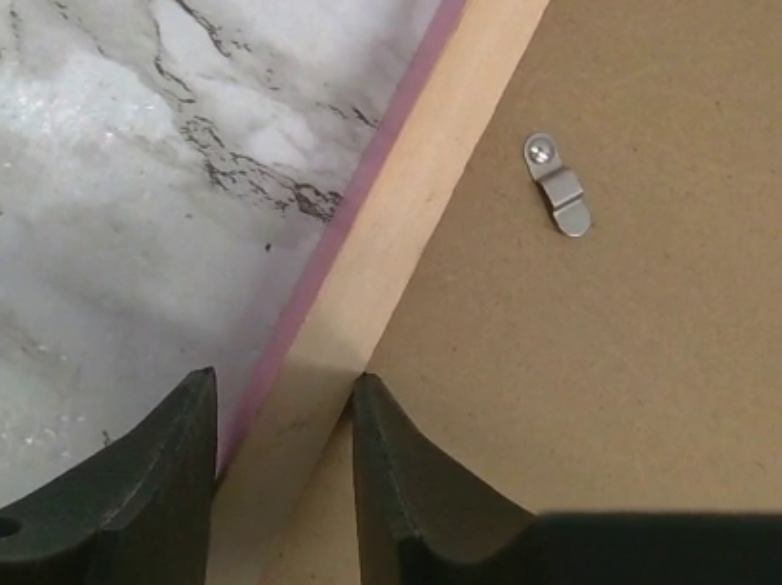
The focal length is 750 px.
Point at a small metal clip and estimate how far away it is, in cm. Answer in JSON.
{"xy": [555, 180], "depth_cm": 15.8}
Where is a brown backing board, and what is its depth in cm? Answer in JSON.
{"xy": [718, 351], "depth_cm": 17.2}
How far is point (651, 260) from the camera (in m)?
0.166
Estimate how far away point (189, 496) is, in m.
0.105
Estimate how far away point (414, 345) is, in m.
0.157
